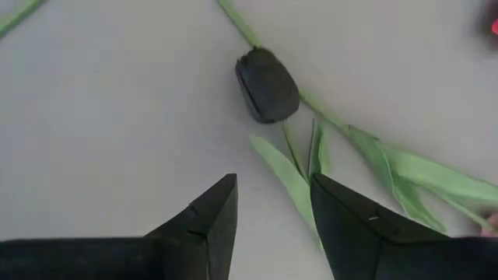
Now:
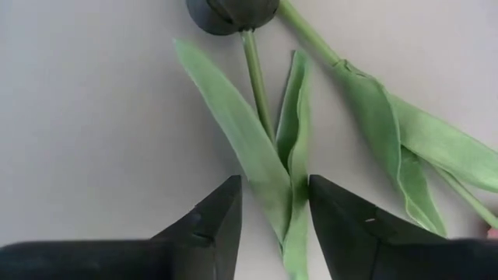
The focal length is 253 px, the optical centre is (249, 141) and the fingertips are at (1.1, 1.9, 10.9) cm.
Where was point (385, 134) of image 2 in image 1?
[380, 166]
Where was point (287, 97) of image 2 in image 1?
[315, 150]
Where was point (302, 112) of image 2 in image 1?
[322, 157]
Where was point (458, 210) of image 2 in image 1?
[453, 215]
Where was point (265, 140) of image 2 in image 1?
[305, 181]
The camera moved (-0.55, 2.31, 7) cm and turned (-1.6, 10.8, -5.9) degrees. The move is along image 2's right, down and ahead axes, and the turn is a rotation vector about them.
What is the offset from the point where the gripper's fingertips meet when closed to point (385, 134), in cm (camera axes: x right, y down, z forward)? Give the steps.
In image 1: (380, 166)
Lens distortion: small
With the camera's turn undone = (380, 166) rotated by (1.6, -10.8, 5.9) degrees = (322, 167)
Parallax in x = 322 - 385 = -63 px
Pixels from centre = 322 - 249 = 73 px
Depth = (focal length * move right - pixels from centre * move ahead) / parallax = (253 * (-0.55) - 73 * 7) / (-63) = (-139.15 - 511) / (-63) = -650.15 / (-63) = 10.3 cm
Right of the camera = (x - centre x) * depth / focal length = (385 - 249) * 10.3 / 253 = 5.5 cm
Down from the camera = (y - centre y) * depth / focal length = (134 - 141) * 10.3 / 253 = -0.3 cm
Offset = (right, down, depth) - fingertips = (5.5, -0.3, 10.3) - (1.1, 1.9, 10.9) = (4.4, -2.2, -0.6) cm
Between the fingers? no
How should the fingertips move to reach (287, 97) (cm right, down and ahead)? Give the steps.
In image 1: (315, 150)
Lens distortion: small
With the camera's turn undone = (315, 150) rotated by (1.6, -10.8, 5.9) degrees = (265, 147)
Parallax in y = 147 - 97 = 50 px
Pixels from centre = 147 - 141 = 6 px
Depth = (focal length * move down - pixels from centre * move ahead) / parallax = (253 * 2.31 - 6 * 7) / 50 = (584.43 - 42) / 50 = 542.43 / 50 = 10.8 cm
Right of the camera = (x - centre x) * depth / focal length = (287 - 249) * 10.8 / 253 = 1.6 cm
Down from the camera = (y - centre y) * depth / focal length = (97 - 141) * 10.8 / 253 = -1.9 cm
Offset = (right, down, depth) - fingertips = (1.6, -1.9, 10.8) - (1.1, 1.9, 10.9) = (0.5, -3.8, -0.1) cm
Between the fingers? no
